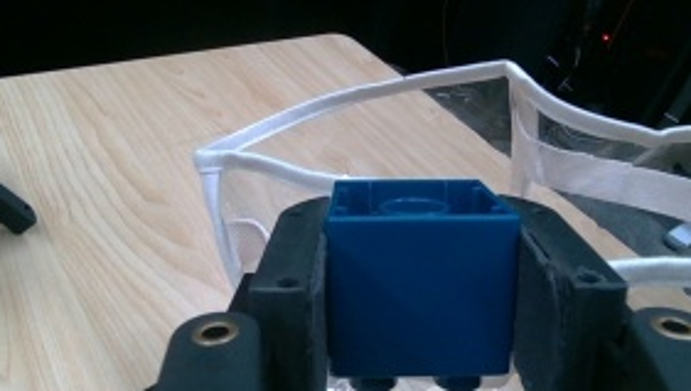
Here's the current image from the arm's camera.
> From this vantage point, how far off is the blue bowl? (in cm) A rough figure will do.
I don't see the blue bowl anywhere in the frame.
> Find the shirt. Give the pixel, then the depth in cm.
I'd need a view that shows the shirt, and this one doesn't.
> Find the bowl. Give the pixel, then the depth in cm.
There isn't a bowl in this view.
> Estimate the camera's range to the surface at <367, 11>. (in cm) A rough figure will do.
About 169 cm
